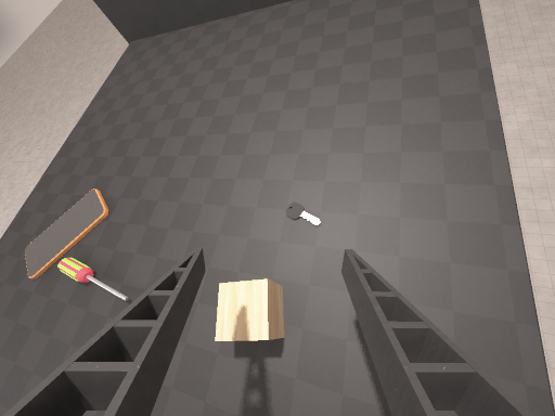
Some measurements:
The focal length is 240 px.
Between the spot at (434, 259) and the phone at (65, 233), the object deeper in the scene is the phone at (65, 233).
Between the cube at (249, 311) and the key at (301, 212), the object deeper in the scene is the key.
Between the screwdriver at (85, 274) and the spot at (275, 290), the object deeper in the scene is the screwdriver at (85, 274).
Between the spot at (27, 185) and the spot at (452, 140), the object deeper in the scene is the spot at (27, 185).
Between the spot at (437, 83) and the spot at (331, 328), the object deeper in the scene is the spot at (437, 83).
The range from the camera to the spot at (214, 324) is 0.251 m.
